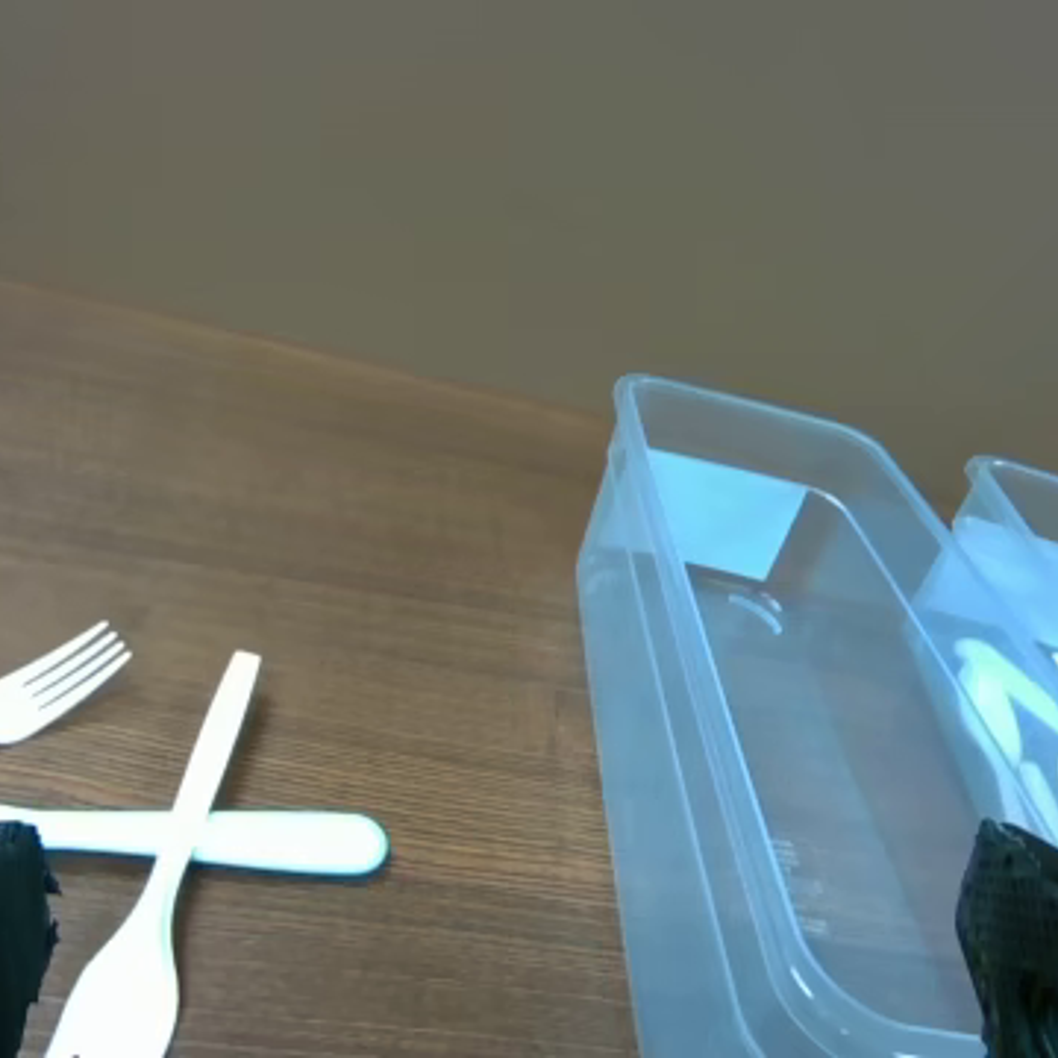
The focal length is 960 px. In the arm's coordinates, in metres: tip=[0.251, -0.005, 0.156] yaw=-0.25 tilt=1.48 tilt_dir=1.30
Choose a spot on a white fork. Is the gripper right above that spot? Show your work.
White fork: pixel (1, 709)
Spot straight below the gripper: below the picture
Error right in the picture ≈ -0.123 m
Error up in the picture ≈ 0.164 m
Picture right, in the arm's axes = (cos(yaw), sin(yaw)) = (cos(-0.25), sin(-0.25)) = (0.969, -0.247)
Picture up, in the arm's axes = (-sin(yaw), cos(yaw)) = (0.247, 0.969)
Move = error right × picture right + error up × picture up = -0.123 × (0.969, -0.247) + 0.164 × (0.247, 0.969) = (-0.079, 0.189) m
Goal = tip + move = (0.251, -0.005) + (-0.079, 0.189) = (0.172, 0.184) m
Length of the move = √((-0.079)² + 0.189²) = 0.205 m
Lined up (within 0.02 m)? 0.205 ≥ 0.02, so no
